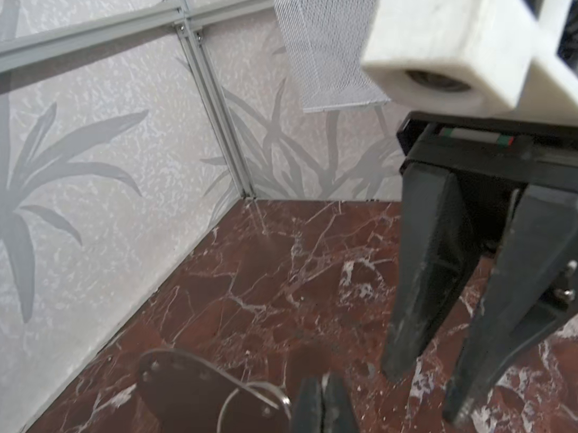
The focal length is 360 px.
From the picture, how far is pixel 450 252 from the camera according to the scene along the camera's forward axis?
0.503 ft

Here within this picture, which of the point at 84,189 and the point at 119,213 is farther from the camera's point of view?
the point at 119,213

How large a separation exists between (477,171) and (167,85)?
701 millimetres

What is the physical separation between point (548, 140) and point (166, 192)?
691 mm

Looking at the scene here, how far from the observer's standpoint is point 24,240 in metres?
0.530

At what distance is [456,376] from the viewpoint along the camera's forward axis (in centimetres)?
11.7

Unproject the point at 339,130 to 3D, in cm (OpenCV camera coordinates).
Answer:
(10.9, -16.8, 72.5)

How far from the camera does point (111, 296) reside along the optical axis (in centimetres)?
64.0

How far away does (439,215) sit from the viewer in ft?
0.442

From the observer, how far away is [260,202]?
2.650ft

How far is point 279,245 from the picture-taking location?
0.659 meters

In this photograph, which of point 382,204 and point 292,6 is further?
point 382,204

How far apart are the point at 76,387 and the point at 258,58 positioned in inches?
23.30

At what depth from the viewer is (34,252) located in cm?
54.2

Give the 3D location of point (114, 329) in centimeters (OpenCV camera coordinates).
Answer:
(-27.3, 16.7, 61.5)

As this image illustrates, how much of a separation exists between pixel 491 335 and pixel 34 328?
24.00 inches

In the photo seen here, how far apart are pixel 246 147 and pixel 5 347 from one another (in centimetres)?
53.0

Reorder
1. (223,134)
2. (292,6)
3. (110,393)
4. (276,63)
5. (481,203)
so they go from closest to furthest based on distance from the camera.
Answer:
(481,203) → (110,393) → (292,6) → (276,63) → (223,134)

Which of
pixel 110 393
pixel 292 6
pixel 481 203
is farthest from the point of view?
pixel 292 6

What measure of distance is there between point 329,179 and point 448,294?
2.149ft

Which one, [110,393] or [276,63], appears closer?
[110,393]

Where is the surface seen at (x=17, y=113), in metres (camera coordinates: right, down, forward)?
(-0.362, -0.133, 0.515)

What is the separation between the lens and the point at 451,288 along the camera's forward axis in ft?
0.525
